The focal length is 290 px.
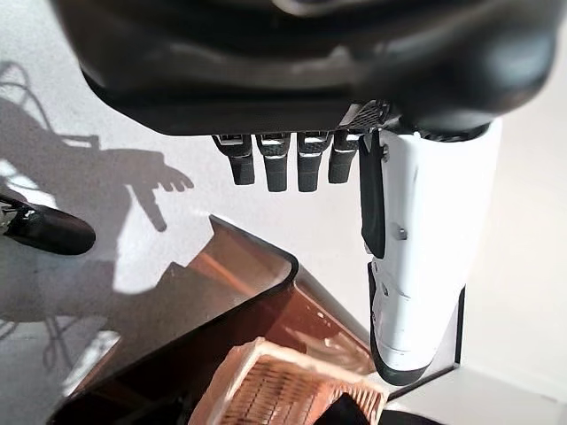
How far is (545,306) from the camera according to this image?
120.0 cm

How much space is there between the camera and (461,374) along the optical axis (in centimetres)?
134.9

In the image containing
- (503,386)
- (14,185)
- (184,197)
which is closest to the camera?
(14,185)

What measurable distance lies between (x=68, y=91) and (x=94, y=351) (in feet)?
1.410

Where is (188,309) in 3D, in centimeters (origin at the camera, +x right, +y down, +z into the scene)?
(-21.1, 20.6, 58.5)

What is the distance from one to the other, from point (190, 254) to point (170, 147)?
21.6 centimetres

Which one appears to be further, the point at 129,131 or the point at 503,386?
the point at 503,386

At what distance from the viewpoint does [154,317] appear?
0.545m

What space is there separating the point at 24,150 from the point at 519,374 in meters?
1.828

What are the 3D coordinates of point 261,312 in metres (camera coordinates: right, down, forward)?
(-0.036, 0.124, 0.338)

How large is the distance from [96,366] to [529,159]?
1601 millimetres

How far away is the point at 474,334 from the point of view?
1.414 metres

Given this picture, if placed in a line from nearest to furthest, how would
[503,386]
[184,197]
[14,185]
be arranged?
[14,185]
[184,197]
[503,386]

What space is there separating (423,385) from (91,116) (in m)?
1.464

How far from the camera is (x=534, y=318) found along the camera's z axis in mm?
1228

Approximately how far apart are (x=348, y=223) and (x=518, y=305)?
98.6 cm

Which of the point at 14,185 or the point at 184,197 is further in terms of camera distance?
the point at 184,197

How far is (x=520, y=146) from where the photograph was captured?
4.078 ft

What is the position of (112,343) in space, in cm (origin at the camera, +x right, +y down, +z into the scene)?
(-31.4, 23.7, 50.1)

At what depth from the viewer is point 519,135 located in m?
1.244

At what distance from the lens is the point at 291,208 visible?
75.4 cm

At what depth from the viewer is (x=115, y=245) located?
0.503 metres
